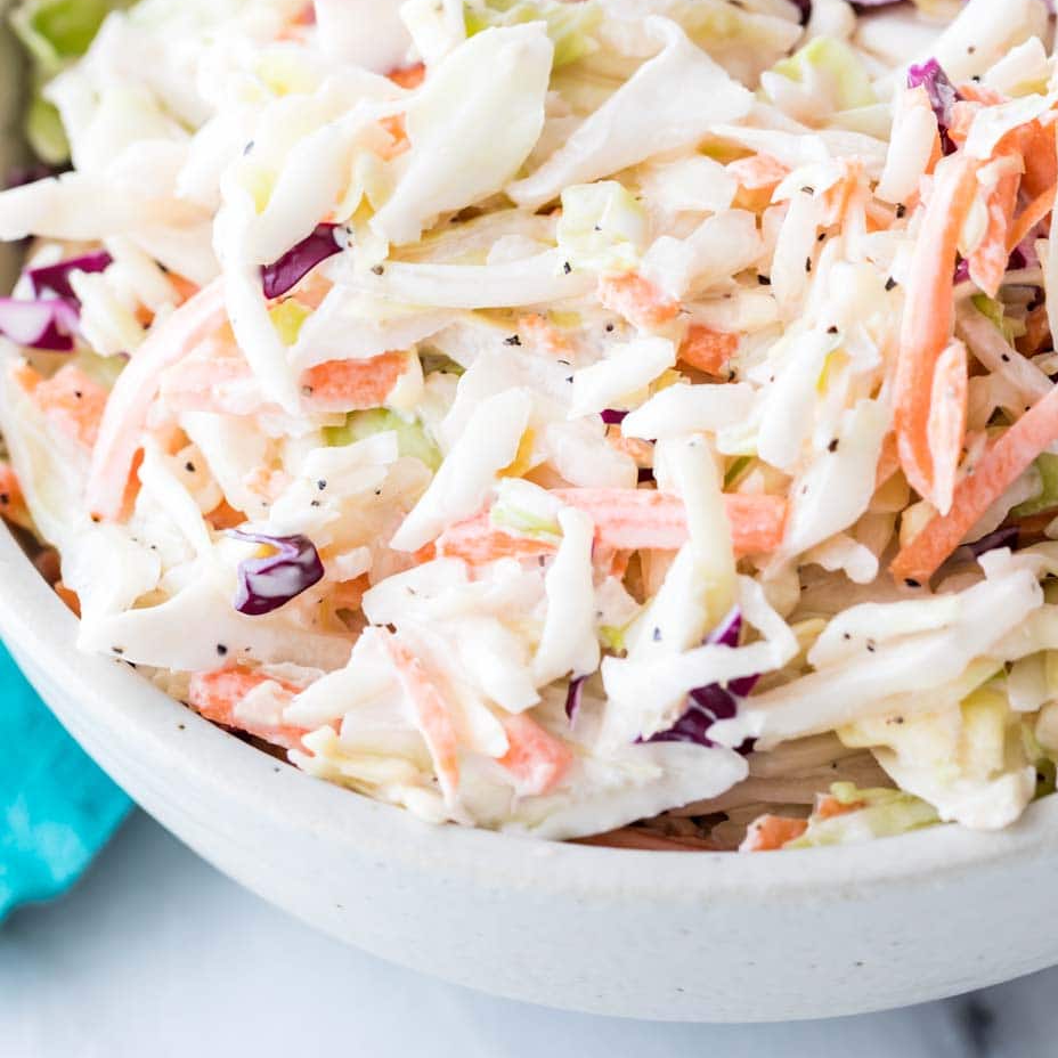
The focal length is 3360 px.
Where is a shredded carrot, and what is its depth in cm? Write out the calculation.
Position in the image: (928, 314)
Endpoints: (919, 494), (957, 153)
Span in the image = sqrt((957 - 919)**2 + (494 - 153)**2) = 343 px
Actual span ~ 3.6 cm
Distance from the camera = focal length * actual span / span in the image = 3360 * 3.6 / 343 = 35.3 cm
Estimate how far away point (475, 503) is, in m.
0.355
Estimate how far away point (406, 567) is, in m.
0.361
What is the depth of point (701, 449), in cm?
34.8
